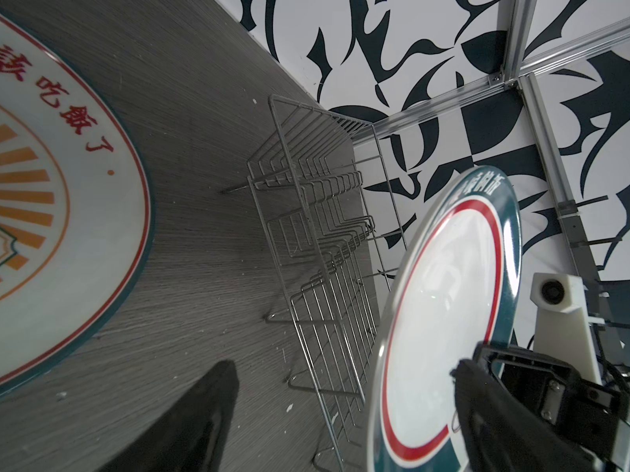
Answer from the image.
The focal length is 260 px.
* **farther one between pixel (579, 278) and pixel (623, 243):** pixel (623, 243)
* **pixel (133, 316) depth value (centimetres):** 22
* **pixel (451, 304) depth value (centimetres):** 16
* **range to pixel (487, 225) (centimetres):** 16
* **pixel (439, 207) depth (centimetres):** 10
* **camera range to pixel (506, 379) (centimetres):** 21
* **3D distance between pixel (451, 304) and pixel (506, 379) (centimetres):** 12
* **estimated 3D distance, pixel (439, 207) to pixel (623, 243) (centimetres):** 68
